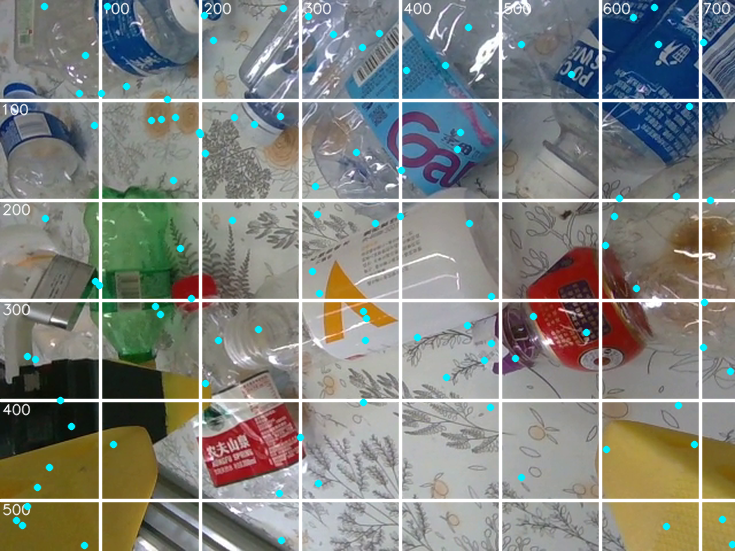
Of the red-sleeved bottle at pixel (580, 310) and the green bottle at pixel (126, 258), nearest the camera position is the red-sleeved bottle.
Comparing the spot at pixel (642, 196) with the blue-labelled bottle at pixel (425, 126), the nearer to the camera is the spot at pixel (642, 196).
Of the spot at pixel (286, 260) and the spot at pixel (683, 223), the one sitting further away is the spot at pixel (286, 260).
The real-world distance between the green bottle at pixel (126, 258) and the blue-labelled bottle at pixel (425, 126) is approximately 27 centimeters.
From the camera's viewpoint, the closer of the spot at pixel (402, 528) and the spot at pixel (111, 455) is the spot at pixel (111, 455).
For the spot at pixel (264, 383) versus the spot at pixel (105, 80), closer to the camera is the spot at pixel (264, 383).
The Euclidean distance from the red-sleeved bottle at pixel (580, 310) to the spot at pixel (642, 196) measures 5 centimeters.
